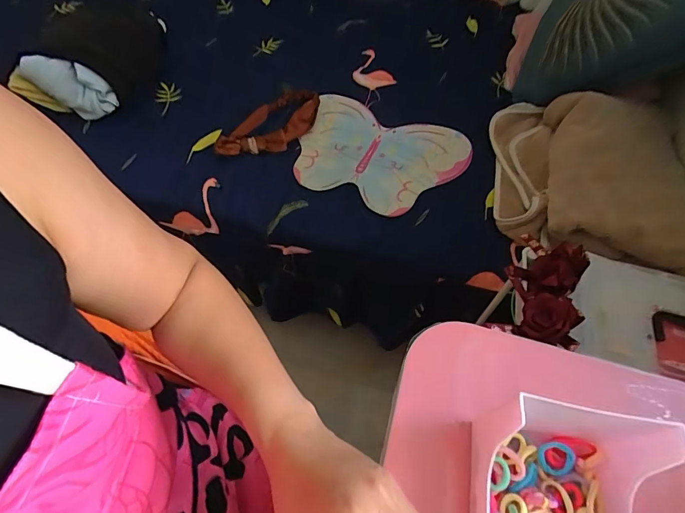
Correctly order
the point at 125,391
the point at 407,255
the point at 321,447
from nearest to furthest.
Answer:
the point at 125,391
the point at 321,447
the point at 407,255

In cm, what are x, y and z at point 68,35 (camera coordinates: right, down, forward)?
(-86.4, -69.9, 123.5)

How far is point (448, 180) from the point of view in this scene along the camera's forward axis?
0.769 metres

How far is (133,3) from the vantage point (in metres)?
1.323

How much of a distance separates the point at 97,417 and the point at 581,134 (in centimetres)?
74.7

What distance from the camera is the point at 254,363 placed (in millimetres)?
305

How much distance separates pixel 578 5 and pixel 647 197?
0.370 meters

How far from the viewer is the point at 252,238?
78.9cm

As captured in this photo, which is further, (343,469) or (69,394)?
(343,469)

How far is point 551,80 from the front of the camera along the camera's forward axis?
82.5 centimetres

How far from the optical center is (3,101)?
19.9 cm

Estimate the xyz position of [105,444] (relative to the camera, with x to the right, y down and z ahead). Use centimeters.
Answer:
(-13.1, 10.4, 21.6)

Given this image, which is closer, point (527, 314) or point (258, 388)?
point (258, 388)

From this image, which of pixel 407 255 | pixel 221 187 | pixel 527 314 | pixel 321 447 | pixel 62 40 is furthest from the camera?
pixel 62 40

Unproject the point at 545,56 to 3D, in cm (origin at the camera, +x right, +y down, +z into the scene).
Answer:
(41.2, -40.7, 79.5)

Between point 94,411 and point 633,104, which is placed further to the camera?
point 633,104

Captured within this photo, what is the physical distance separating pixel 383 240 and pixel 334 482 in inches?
20.74

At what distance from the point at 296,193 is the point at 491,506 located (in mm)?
615

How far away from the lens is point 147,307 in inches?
11.84

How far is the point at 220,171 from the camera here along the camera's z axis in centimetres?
80.7

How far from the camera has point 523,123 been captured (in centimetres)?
81.1

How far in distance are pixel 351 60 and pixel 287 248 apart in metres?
0.838

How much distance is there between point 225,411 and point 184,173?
53.3cm
